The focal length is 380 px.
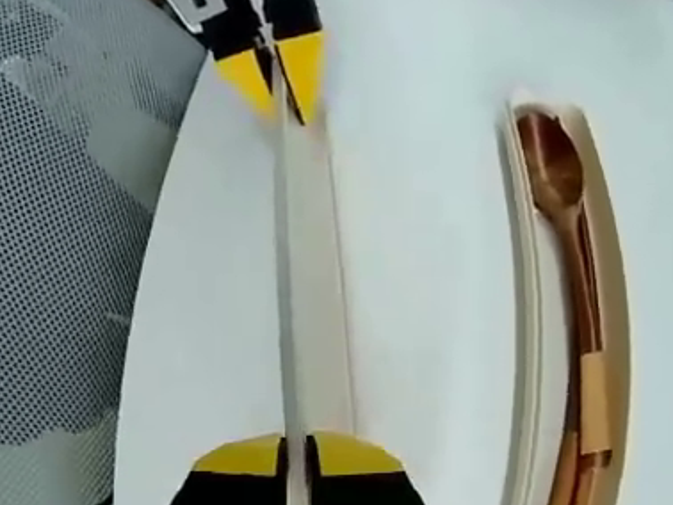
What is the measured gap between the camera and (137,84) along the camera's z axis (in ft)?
0.712

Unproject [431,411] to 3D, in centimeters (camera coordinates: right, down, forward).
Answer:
(4.4, 6.9, 15.3)

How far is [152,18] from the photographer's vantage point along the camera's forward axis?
22.1 centimetres

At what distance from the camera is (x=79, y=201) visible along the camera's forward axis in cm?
18.3

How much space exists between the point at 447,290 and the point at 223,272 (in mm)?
113

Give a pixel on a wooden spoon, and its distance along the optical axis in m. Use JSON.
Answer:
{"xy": [556, 173], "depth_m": 0.168}

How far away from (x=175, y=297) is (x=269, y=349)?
0.061 meters

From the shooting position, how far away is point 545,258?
15.9 centimetres

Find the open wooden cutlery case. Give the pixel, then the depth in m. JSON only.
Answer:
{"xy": [613, 262], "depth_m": 0.145}

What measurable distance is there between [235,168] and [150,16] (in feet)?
0.497

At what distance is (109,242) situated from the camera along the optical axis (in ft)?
0.662

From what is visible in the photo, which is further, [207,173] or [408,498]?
[207,173]

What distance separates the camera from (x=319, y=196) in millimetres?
181

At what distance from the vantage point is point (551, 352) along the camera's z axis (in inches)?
5.61

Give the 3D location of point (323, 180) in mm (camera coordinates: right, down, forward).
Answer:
(-6, -37, 190)

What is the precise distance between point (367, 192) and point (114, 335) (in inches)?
6.81

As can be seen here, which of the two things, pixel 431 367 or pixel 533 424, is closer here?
pixel 533 424

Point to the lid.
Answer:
[307, 262]

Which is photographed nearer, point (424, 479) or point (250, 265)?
point (424, 479)

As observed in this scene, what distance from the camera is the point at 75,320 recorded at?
177 mm
